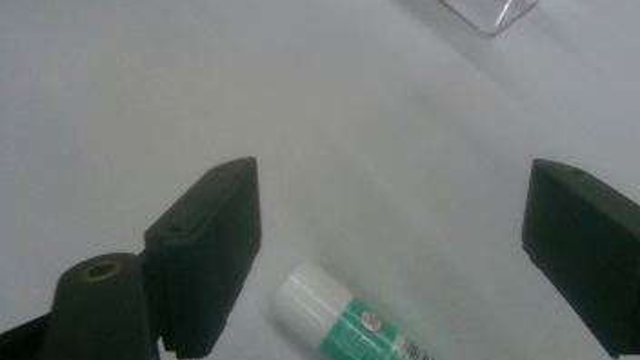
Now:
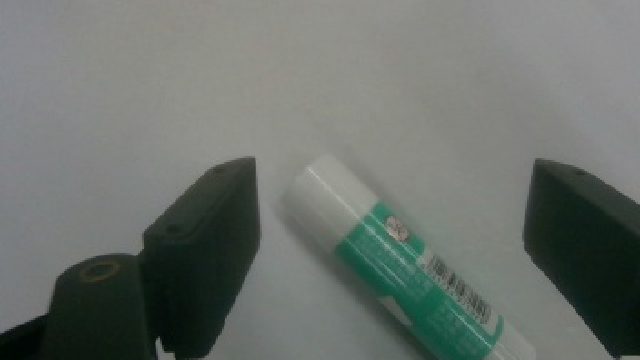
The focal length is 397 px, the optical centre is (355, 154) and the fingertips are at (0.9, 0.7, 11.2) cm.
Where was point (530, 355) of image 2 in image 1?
out of view
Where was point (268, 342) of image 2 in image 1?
out of view
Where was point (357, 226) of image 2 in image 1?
[337, 322]
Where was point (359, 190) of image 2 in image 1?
[336, 290]
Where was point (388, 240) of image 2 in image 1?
[364, 332]
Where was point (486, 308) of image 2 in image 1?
out of view
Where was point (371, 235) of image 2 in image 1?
[350, 329]
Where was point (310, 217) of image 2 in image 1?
[296, 319]
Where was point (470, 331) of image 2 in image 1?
out of view
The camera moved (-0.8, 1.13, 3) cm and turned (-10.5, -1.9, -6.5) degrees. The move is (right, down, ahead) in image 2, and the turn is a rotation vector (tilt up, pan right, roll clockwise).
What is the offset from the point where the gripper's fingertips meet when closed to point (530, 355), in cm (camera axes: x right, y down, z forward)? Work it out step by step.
Match in image 1: out of view, so can't triangulate
Estimated depth ≈ 12.3 cm
Right of the camera = (x - centre x) * depth / focal length = (530 - 355) * 12.3 / 397 = 5.4 cm
Down from the camera = (y - centre y) * depth / focal length = (355 - 154) * 12.3 / 397 = 6.2 cm
From the fingertips = (right, down, depth) - fingertips = (5.4, 6.2, 12.3) - (0.9, 0.7, 11.2) = (4.5, 5.5, 1.1) cm
Would closing now pinch that exact spot? no
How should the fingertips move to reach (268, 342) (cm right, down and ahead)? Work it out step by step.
Match in image 1: out of view, so can't triangulate
Estimated depth ≈ 14.1 cm
Right of the camera = (x - centre x) * depth / focal length = (268 - 355) * 14.1 / 397 = -3.1 cm
Down from the camera = (y - centre y) * depth / focal length = (342 - 154) * 14.1 / 397 = 6.7 cm
From the fingertips = (right, down, depth) - fingertips = (-3.1, 6.7, 14.1) - (0.9, 0.7, 11.2) = (-4.0, 6.0, 2.9) cm
Would closing now pinch that exact spot? no
